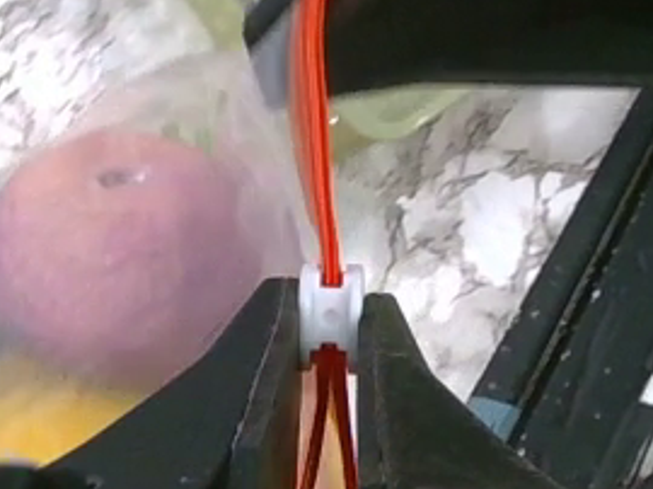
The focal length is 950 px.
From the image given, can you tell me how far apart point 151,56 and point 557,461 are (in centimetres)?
25.3

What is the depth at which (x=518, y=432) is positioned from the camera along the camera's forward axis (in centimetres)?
43.0

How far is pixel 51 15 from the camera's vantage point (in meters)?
0.383

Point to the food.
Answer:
[105, 248]

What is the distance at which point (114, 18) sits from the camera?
39.3 cm

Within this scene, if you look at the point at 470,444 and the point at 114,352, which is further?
the point at 114,352

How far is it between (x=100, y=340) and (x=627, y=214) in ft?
1.066

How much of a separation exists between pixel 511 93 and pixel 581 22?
0.998ft

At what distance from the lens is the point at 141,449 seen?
0.279 feet

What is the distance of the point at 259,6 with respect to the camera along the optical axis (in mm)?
158

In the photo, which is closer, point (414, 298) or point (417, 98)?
point (417, 98)

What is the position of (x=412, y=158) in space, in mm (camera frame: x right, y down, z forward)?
(39, -40, 432)

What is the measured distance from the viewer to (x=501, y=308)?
1.425 ft

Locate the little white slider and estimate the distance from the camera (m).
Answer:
[332, 311], 0.133 m

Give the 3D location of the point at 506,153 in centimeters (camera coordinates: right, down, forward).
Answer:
(8.7, -4.4, 45.3)

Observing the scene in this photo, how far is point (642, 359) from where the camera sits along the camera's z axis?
1.502 ft

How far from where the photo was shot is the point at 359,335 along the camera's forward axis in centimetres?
12.7

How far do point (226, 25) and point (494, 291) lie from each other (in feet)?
0.557

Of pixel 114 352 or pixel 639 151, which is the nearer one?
pixel 114 352

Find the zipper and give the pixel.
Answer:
(325, 175)
